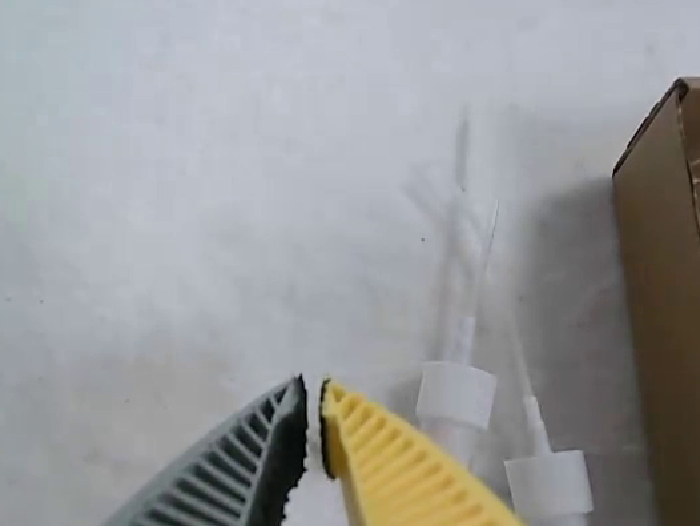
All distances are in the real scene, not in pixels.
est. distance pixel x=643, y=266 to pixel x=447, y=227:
63 millimetres
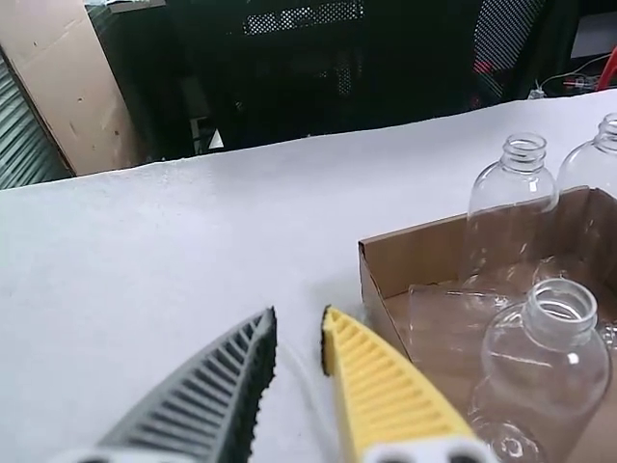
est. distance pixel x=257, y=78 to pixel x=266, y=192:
214 millimetres
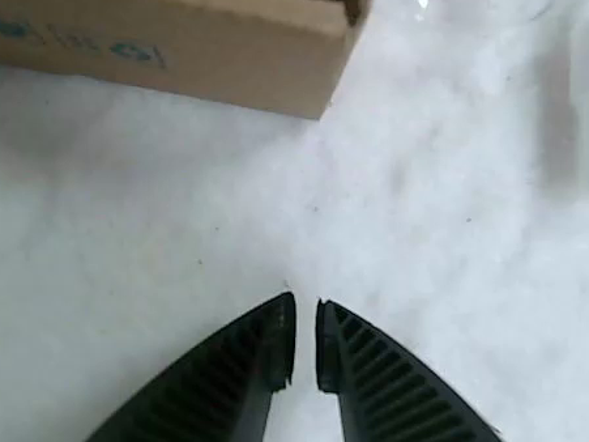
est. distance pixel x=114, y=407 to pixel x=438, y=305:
81 millimetres
